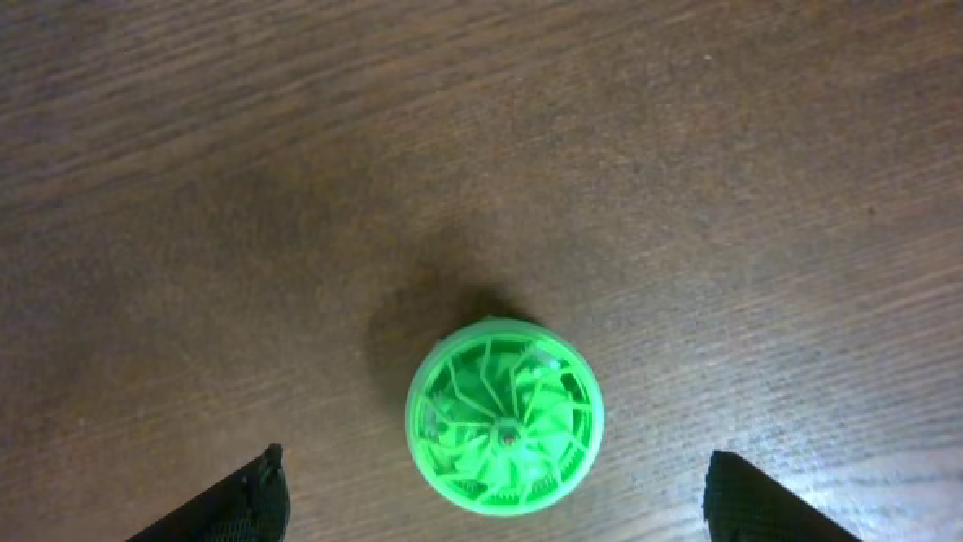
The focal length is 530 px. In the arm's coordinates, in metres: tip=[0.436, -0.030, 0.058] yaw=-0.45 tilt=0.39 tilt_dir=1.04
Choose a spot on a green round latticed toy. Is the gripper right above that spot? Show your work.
Green round latticed toy: at (505, 414)
Spot straight below the gripper: (478, 425)
Offset right in the picture: about 0.006 m
Offset up in the picture: about 0.003 m
Picture right, in the arm's axes = (cos(yaw), sin(yaw)) = (cos(-0.45), sin(-0.45)) = (0.900, -0.435)
Picture up, in the arm's axes = (-sin(yaw), cos(yaw)) = (0.435, 0.900)
Move = offset right * picture right + offset up * picture up = 0.006 * (0.900, -0.435) + 0.003 * (0.435, 0.900) = (0.007, 0.000) m
New position = tip + move = (0.436, -0.030) + (0.007, 0.000) = (0.443, -0.030) m
Length of the move = sqrt(0.007^2 + 0.000^2) = 0.007 m
Lined up (within 0.02 m)? 0.007 < 0.02, so yes
